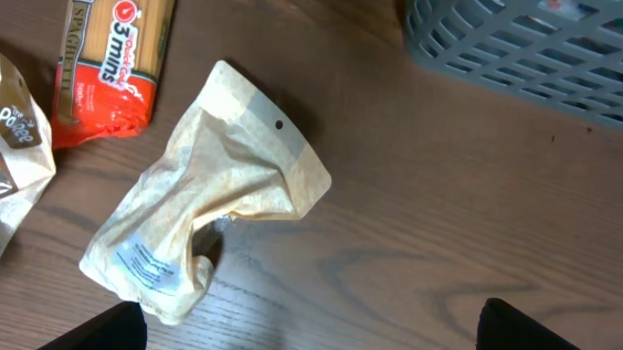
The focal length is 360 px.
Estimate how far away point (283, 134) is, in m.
0.299
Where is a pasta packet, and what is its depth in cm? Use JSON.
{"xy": [114, 45], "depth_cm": 29.1}
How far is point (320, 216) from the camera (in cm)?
33.8
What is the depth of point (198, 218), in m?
0.279
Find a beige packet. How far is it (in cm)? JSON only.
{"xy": [239, 168], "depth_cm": 29.2}
